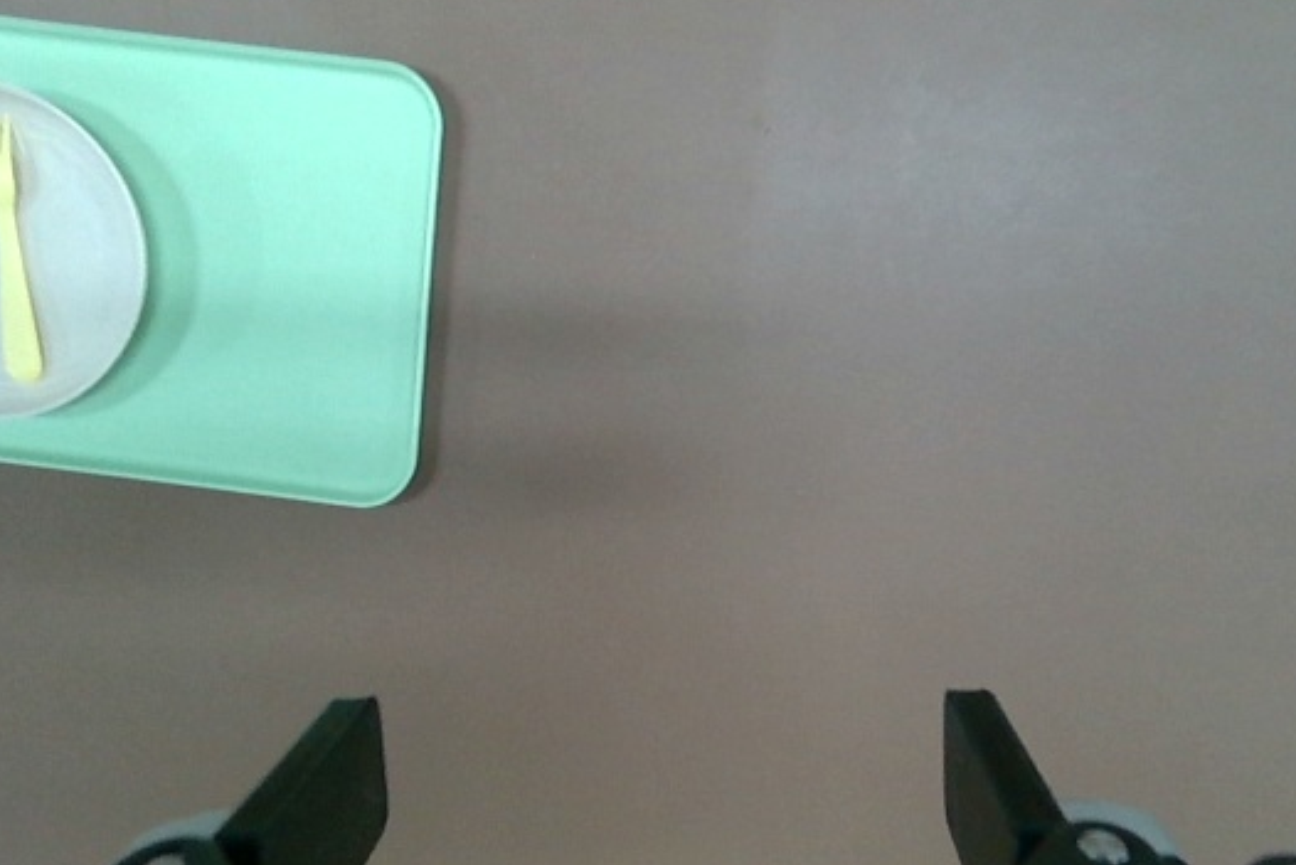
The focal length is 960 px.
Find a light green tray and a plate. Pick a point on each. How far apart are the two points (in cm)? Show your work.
Light green tray: pixel (282, 171), depth ≈ 55.9 cm
Plate: pixel (85, 245), depth ≈ 56.7 cm
Difference across the image ≈ 13.0 cm
Depth difference = 56.7 − 55.9 = 0.8 cm
Distance = √(difference across the image² + depth difference²) = √(13.0² + 0.8²) = 13.0 cm
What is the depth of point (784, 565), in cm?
58.4
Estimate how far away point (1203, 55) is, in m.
0.53
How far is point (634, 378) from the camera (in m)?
0.57
